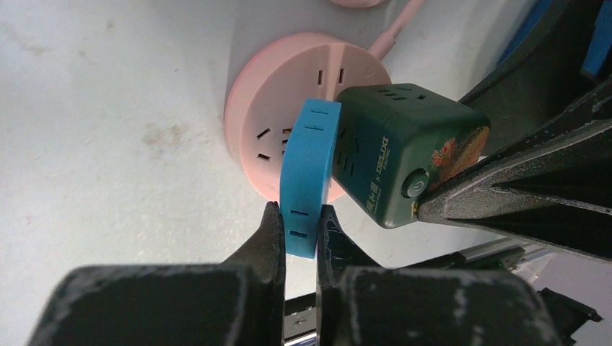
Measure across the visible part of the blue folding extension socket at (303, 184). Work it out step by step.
Physical size ≈ 6.5 cm
Edges: (292, 254), (318, 99)
Apparent size = √((318 − 292)² + (254 − 99)²) = 157 px
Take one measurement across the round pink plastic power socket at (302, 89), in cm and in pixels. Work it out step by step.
Physical size ≈ 7.4 cm
Edges: (236, 159), (347, 43)
Apparent size = √((347 − 236)² + (159 − 43)²) = 161 px
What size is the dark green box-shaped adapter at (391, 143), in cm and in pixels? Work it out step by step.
Physical size ≈ 6.3 cm
Edges: (345, 190), (440, 95)
Apparent size = √((440 − 345)² + (190 − 95)²) = 134 px
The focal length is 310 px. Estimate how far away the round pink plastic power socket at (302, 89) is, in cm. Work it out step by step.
Depth = focal length × physical size ÷ apparent size = 310 × 7.4 ÷ 161 = 14.2 cm
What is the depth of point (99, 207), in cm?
15.5
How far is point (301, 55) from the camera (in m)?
0.134
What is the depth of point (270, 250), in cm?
8.8
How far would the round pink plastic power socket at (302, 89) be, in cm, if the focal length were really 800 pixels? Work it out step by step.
Depth = focal length × physical size ÷ apparent size = 800 × 7.4 ÷ 161 = 36.8 cm
